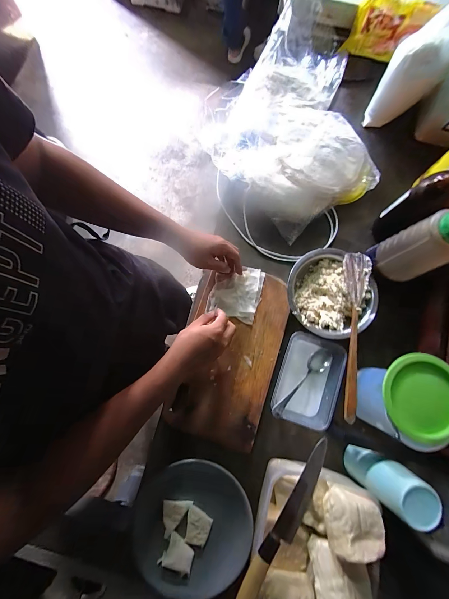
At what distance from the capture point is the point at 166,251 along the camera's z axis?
1360 mm

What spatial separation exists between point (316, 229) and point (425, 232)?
0.22 meters

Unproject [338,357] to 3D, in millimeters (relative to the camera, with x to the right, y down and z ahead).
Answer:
(230, 117, 496)

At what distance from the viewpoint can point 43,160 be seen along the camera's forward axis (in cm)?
36.4

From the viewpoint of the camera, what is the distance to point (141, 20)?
178.8 cm

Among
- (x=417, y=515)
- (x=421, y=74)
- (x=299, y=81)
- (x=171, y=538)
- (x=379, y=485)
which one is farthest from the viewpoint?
(x=299, y=81)

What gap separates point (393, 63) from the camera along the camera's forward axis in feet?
1.85

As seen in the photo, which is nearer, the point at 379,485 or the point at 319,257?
the point at 379,485

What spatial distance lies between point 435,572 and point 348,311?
406 mm

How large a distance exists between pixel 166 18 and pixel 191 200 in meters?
1.39

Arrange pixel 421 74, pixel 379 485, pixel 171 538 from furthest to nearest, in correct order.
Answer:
pixel 421 74 → pixel 171 538 → pixel 379 485

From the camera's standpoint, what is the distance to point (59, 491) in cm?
28.4

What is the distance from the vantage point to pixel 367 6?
59.0 centimetres

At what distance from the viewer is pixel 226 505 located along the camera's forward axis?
46.5cm

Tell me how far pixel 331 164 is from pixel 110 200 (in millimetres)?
499

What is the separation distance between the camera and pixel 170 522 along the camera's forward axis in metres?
0.46

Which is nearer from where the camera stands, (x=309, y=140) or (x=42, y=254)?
(x=42, y=254)

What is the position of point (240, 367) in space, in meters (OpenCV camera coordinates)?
(0.033, 0.142, 0.512)

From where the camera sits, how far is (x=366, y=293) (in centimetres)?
51.4

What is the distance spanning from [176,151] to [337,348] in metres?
1.60

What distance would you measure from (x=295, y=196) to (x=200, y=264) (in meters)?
0.29

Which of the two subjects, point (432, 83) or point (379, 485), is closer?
point (379, 485)

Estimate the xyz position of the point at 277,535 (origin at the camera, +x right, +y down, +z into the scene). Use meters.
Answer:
(0.083, 0.368, 0.384)
